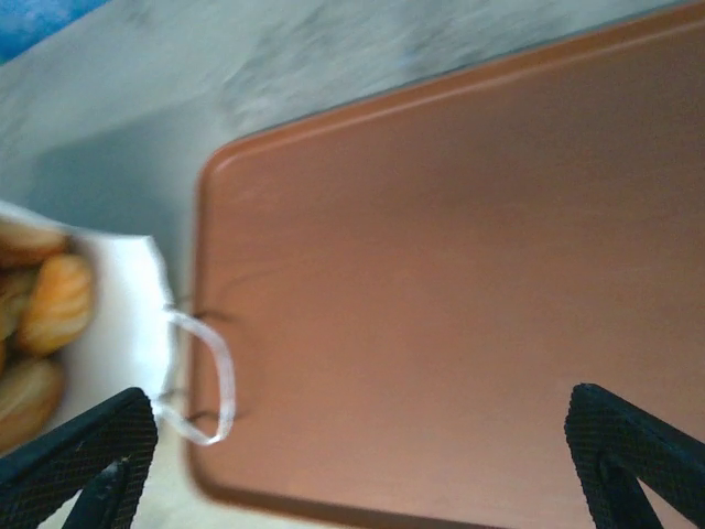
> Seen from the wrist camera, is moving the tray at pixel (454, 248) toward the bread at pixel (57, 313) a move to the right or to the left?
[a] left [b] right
[a]
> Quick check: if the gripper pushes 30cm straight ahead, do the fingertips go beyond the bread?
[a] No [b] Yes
[b]
